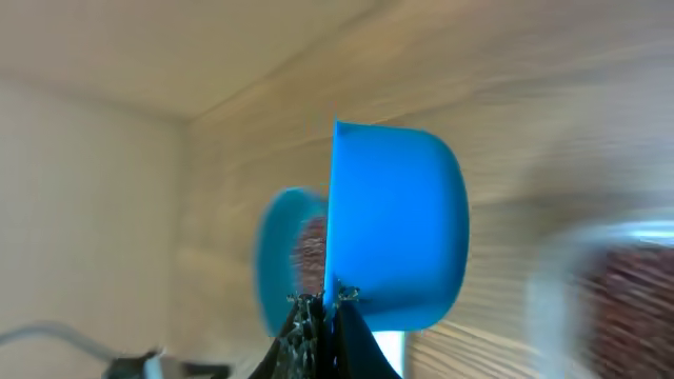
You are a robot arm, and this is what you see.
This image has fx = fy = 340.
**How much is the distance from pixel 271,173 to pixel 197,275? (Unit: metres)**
Measured point to point, pixel 271,173 and pixel 197,275 are 0.409 metres apart.

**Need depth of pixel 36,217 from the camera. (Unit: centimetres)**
Looking through the camera, pixel 36,217 is about 89.5 centimetres away.

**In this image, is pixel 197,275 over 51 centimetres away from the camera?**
Yes.

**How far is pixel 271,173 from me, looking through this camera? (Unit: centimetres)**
The camera is separated from pixel 271,173 by 60.1 centimetres.

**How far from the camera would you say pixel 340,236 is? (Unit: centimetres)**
In this image, the depth of pixel 340,236 is roughly 9.7 centimetres.

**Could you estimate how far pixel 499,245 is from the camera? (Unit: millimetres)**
From where the picture was taken, pixel 499,245 is about 287 millimetres away.

